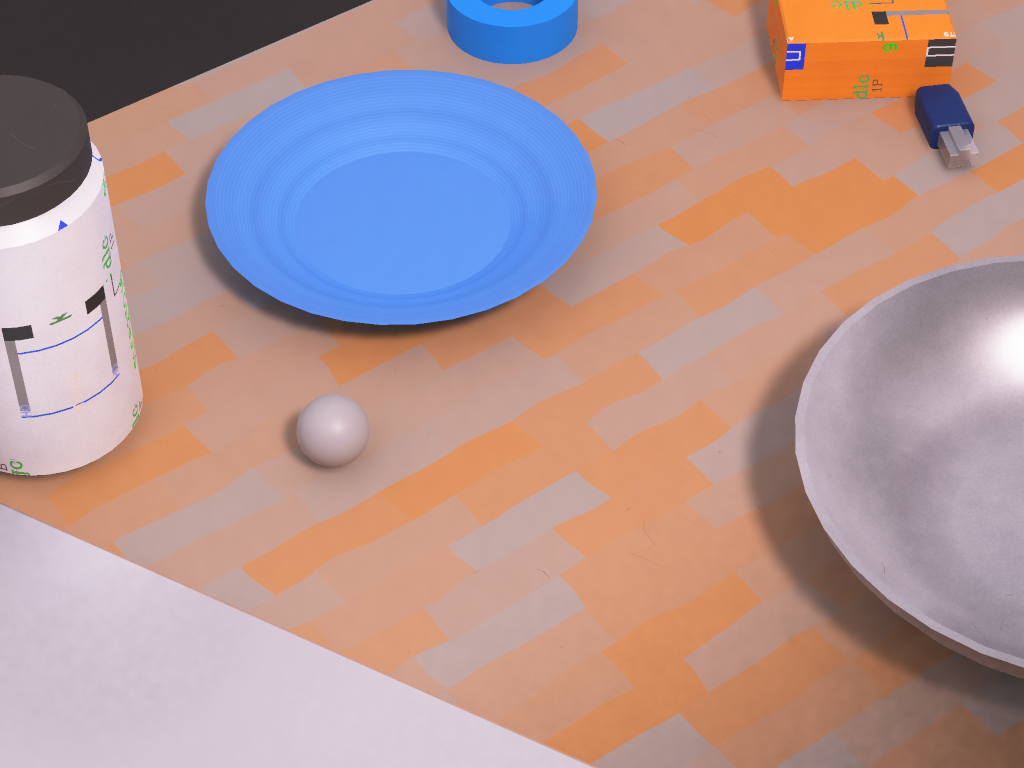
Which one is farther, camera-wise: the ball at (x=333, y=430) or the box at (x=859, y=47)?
I'd go with the box.
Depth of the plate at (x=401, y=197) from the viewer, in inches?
It's 34.4 inches away.
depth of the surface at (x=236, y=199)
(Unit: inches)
Looks like 33.7 inches.
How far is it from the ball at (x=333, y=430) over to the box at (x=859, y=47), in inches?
Close to 11.3 inches.
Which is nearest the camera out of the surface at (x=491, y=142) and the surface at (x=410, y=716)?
The surface at (x=410, y=716), by the look of it.
